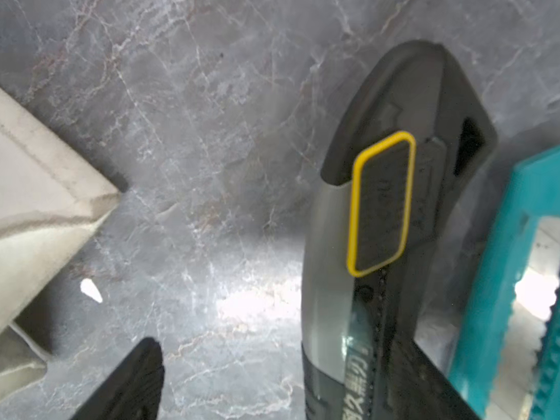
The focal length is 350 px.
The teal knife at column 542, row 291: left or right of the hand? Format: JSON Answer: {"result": "right"}
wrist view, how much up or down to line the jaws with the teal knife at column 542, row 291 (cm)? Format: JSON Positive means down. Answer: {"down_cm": -1.8}
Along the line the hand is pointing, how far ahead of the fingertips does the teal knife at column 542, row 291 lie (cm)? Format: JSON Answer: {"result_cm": 0.7}
